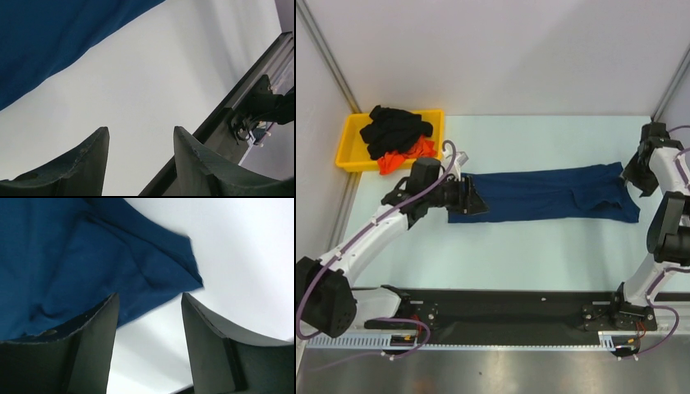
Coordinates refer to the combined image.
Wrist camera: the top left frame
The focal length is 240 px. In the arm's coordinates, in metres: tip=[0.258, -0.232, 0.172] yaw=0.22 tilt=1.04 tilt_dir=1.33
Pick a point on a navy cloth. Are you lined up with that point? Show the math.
Navy cloth: pixel (25, 24)
Where the gripper would land if it went straight down: (57, 120)
Gap right in the picture ≈ -0.036 m
Gap up in the picture ≈ 0.104 m
Picture right, in the arm's axes = (cos(yaw), sin(yaw)) = (cos(0.22), sin(0.22)) = (0.976, 0.218)
Picture up, in the arm's axes = (-sin(yaw), cos(yaw)) = (-0.218, 0.976)
Move = gap right · picture right + gap up · picture up = -0.036 · (0.976, 0.218) + 0.104 · (-0.218, 0.976) = (-0.058, 0.094) m
New position = tip + move = (0.258, -0.232) + (-0.058, 0.094) = (0.200, -0.138) m
Distance to move = √((-0.058)² + 0.094²) = 0.110 m
Lined up (within 0.02 m)? 0.110 ≥ 0.02, so no
